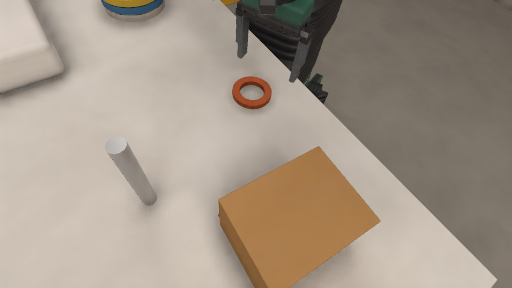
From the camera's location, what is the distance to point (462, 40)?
2.20 m

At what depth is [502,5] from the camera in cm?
254.8

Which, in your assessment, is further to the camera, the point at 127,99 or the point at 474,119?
the point at 474,119

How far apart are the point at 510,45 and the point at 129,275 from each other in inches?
118.84

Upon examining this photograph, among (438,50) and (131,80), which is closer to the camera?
(131,80)

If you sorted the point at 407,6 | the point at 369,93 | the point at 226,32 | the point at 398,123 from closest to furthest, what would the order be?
the point at 226,32 < the point at 398,123 < the point at 369,93 < the point at 407,6

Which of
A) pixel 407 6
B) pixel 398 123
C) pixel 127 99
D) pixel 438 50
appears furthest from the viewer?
pixel 407 6

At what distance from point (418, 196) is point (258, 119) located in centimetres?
121.0

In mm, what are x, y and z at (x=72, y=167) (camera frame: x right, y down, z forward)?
(-338, 43, 514)

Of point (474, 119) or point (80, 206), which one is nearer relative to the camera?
point (80, 206)

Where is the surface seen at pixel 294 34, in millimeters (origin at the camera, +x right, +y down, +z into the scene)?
(64, -181, 461)

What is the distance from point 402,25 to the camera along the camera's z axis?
7.338 ft

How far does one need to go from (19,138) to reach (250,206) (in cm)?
48.2

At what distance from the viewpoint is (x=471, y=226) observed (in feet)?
4.50

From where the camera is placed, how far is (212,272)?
0.44m

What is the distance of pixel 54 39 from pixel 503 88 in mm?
2546

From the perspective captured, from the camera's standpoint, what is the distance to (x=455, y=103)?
1817 mm

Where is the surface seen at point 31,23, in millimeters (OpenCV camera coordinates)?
(-471, -253, 586)

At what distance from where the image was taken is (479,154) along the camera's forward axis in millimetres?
1612

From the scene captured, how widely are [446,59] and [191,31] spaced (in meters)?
2.07

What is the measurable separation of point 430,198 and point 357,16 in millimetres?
1542

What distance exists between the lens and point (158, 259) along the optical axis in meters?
0.44

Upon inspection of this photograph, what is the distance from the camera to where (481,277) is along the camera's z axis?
0.47 m
